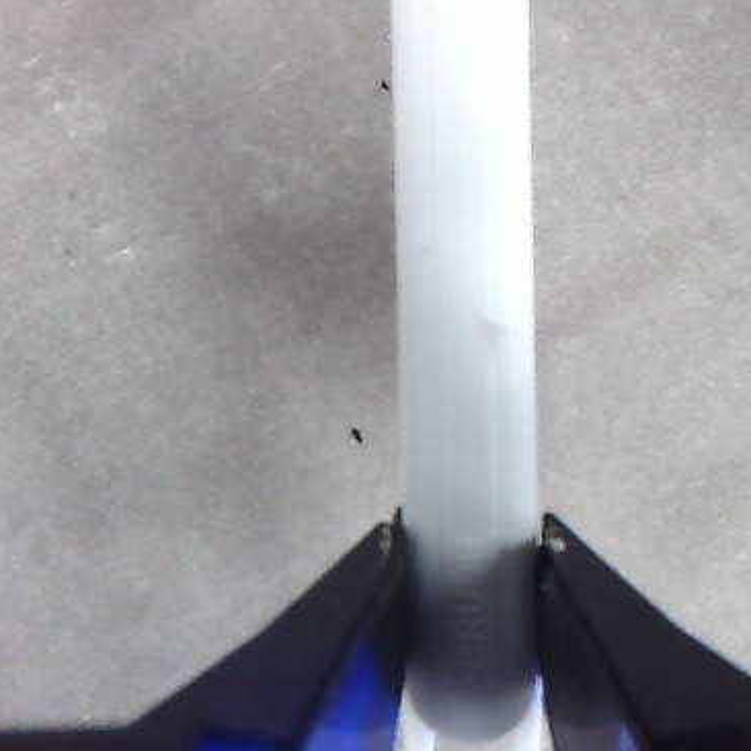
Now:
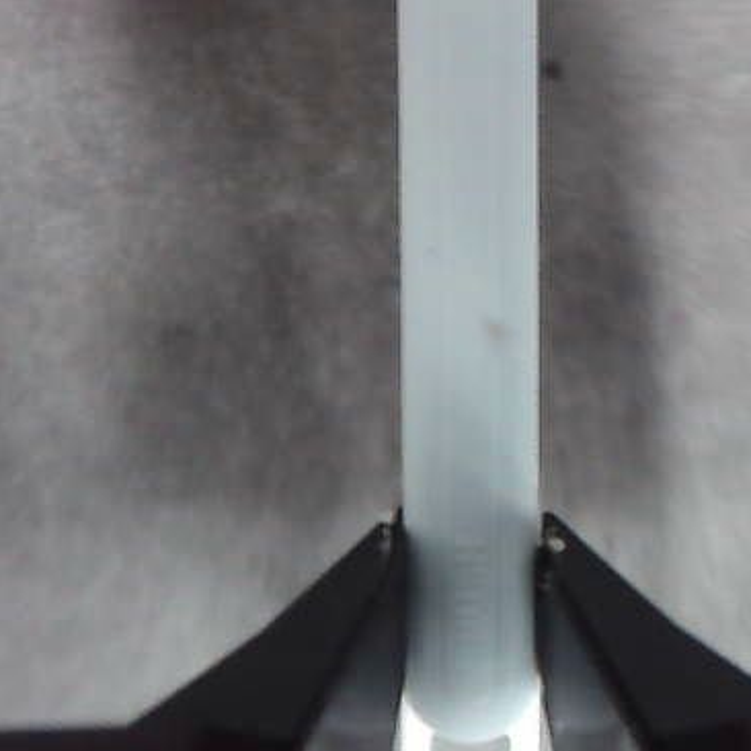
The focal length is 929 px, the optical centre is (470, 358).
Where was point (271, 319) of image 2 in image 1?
[283, 251]
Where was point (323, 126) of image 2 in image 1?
[275, 153]
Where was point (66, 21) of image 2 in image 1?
[137, 151]
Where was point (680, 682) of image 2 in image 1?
on the gripper
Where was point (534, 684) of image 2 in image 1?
moved
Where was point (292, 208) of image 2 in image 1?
[274, 196]
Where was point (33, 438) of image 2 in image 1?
[188, 346]
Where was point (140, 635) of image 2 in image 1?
[273, 421]
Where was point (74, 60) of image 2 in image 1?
[147, 167]
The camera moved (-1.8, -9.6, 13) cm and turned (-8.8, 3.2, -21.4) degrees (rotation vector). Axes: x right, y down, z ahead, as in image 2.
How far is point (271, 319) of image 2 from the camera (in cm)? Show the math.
In image 1: (283, 251)
Lens distortion: small
Corrected for the turn = (283, 251) rotated by (8.8, -3.2, 21.4) degrees = (304, 29)
Parallax in y = 29 - 319 = -290 px
Pixels from centre = 29 - 358 = -329 px
Depth = (focal length * move down - pixels from centre * move ahead) / parallax = (929 * (-9.6) - (-329) * 13) / (-290) = (-8918.4 - (-4277)) / (-290) = -4641.4 / (-290) = 16.0 cm
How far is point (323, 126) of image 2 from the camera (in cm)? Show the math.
In image 1: (275, 153)
Lens distortion: small
Corrected for the turn = (275, 153) rotated by (8.8, -3.2, 21.4) degrees = (331, -75)
Parallax in y = -75 - 126 = -201 px
Pixels from centre = -75 - 358 = -433 px
Depth = (focal length * move down - pixels from centre * move ahead) / parallax = (929 * (-9.6) - (-433) * 13) / (-201) = (-8918.4 - (-5629)) / (-201) = -3289.4 / (-201) = 16.4 cm
